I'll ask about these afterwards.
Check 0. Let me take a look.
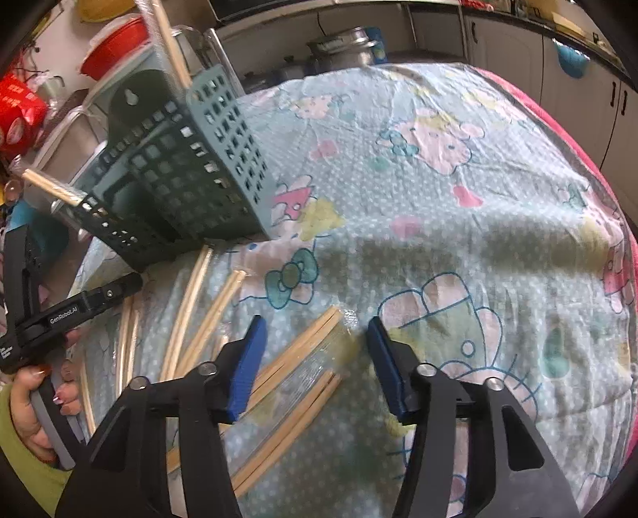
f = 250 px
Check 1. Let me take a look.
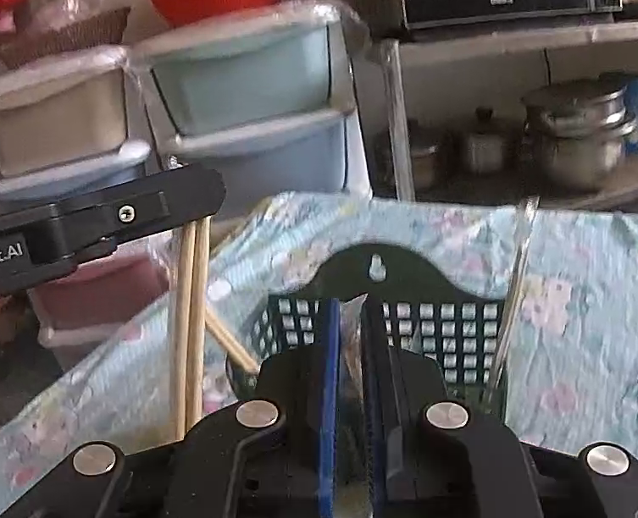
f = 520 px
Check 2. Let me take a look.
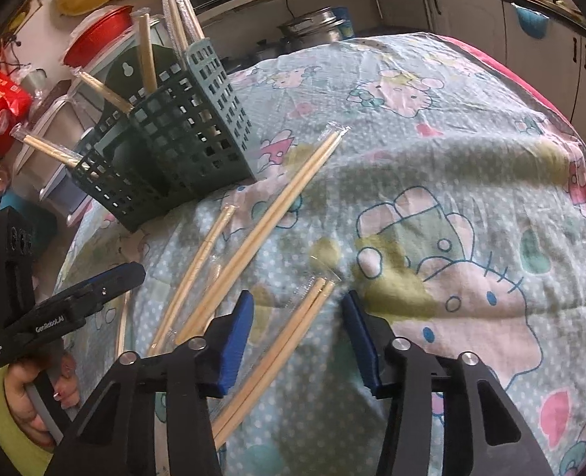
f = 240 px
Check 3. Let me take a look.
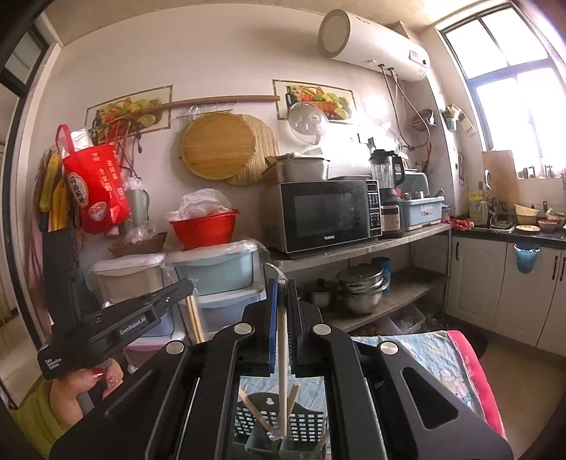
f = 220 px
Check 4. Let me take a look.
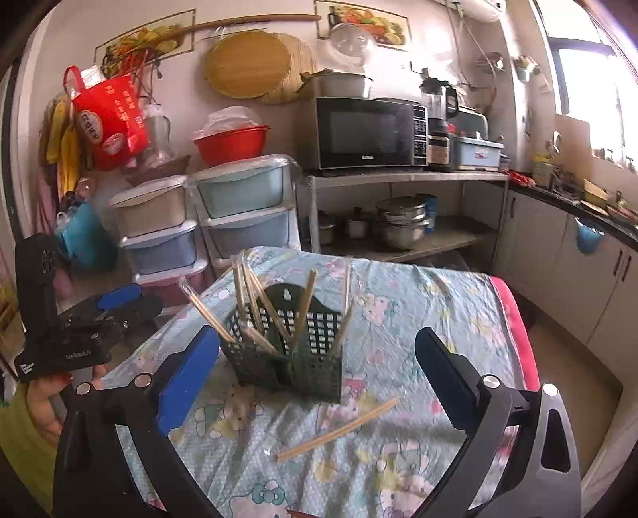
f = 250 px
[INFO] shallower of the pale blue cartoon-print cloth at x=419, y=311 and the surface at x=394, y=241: The pale blue cartoon-print cloth at x=419, y=311.
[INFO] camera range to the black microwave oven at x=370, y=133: 77.7 cm.
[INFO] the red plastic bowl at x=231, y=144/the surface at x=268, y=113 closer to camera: The red plastic bowl at x=231, y=144.
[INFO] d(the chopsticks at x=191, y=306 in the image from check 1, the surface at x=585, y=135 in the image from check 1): 95.0 cm.
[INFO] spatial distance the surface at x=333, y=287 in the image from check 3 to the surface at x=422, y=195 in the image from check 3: 76.9 cm.
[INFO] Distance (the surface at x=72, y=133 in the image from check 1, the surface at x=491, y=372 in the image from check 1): 78.5 cm.
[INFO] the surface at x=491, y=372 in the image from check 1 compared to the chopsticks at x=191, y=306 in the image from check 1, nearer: The chopsticks at x=191, y=306 in the image from check 1.
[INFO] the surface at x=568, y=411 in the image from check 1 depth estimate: 37.0 cm.
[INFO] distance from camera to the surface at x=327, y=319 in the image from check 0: 13.2 cm.
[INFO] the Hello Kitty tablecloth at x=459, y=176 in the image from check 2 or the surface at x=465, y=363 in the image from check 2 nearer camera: The surface at x=465, y=363 in the image from check 2.
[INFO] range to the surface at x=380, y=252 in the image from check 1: 34.2 cm.
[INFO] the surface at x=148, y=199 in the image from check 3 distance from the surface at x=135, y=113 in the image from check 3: 51.2 cm.
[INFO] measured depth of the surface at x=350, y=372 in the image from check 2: 9.5 cm.
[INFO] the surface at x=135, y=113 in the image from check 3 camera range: 86.3 cm.
